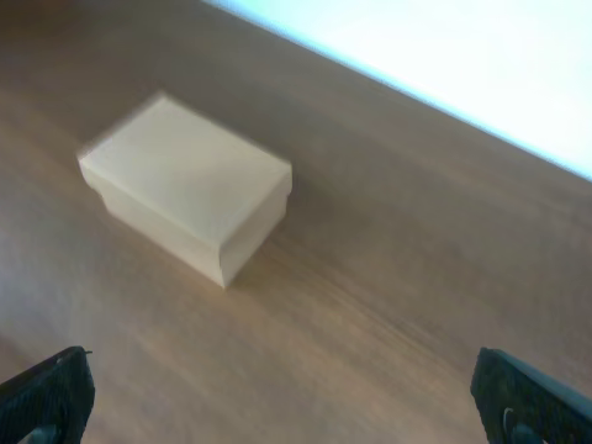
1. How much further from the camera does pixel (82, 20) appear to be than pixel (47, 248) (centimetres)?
about 26.5 cm
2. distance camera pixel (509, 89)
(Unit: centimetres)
about 62.1 cm
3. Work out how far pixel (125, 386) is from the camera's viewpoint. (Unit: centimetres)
about 40.6 cm
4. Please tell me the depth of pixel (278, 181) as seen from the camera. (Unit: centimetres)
about 45.0 cm
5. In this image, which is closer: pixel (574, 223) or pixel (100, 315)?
pixel (100, 315)
